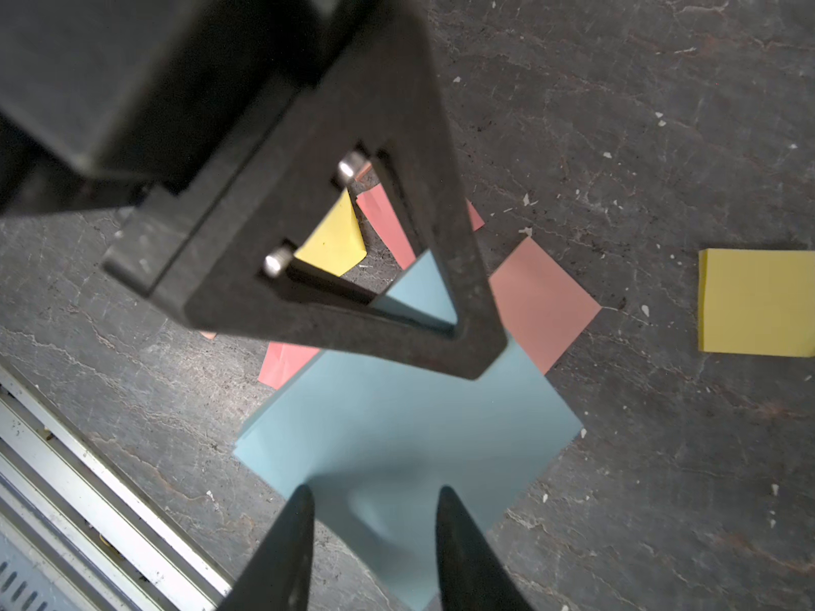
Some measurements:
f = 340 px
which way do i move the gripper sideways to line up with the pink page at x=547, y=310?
Right.
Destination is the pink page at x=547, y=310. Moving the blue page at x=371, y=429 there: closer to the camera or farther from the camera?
Farther.
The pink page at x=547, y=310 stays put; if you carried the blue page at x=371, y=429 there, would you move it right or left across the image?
Right.
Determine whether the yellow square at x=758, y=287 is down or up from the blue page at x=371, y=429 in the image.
Up.
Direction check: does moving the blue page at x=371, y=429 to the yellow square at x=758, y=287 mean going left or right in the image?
Right.
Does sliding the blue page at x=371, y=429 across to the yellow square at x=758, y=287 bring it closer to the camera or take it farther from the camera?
Farther.
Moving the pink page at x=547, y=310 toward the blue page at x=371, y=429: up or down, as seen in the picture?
Down.
